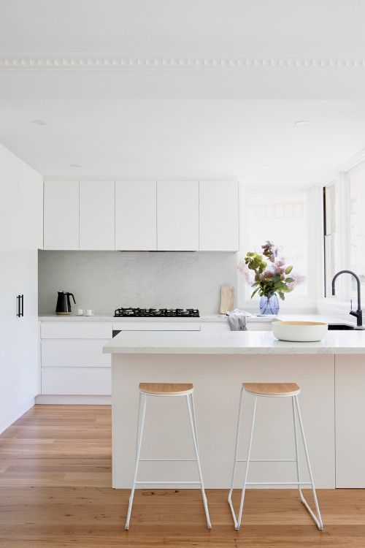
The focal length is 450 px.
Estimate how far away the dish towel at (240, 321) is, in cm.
464.1
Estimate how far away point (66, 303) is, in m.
5.152
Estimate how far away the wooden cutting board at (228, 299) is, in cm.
536.3
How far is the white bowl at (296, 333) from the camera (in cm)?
273.4
